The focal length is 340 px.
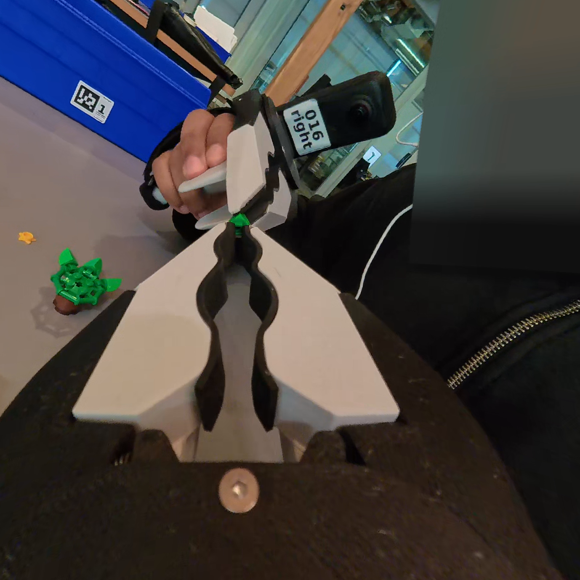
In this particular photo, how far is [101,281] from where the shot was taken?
195mm

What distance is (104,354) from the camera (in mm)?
73

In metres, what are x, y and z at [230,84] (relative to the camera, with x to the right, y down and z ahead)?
(-0.277, -0.940, 1.429)

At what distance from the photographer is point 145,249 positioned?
0.930 ft

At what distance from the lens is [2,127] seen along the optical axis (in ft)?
0.835

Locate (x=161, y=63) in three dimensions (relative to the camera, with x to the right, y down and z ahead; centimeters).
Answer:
(-20.7, -36.6, 48.6)

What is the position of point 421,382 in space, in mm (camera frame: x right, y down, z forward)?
(26, 18, 77)

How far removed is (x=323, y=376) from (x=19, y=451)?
0.058 m

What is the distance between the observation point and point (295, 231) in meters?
0.415

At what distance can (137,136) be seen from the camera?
1.250 ft

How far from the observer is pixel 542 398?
0.189 meters

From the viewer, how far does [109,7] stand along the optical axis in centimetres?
119.2

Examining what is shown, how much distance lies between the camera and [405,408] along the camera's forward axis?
0.072 m
